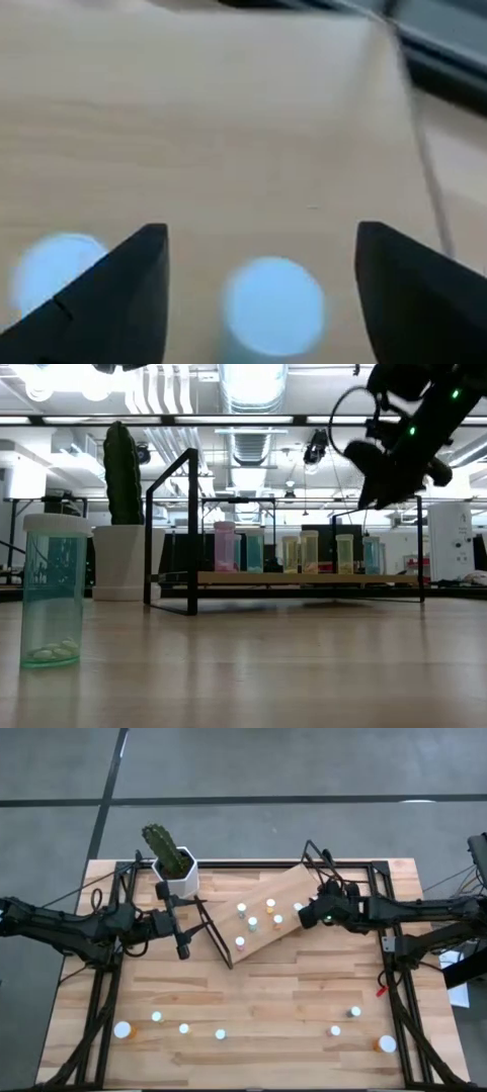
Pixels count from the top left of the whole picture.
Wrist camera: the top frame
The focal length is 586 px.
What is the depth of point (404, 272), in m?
0.087
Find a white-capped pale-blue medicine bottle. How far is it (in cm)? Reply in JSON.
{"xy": [271, 313], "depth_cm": 14.9}
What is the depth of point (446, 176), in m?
0.297
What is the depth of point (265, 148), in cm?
24.7
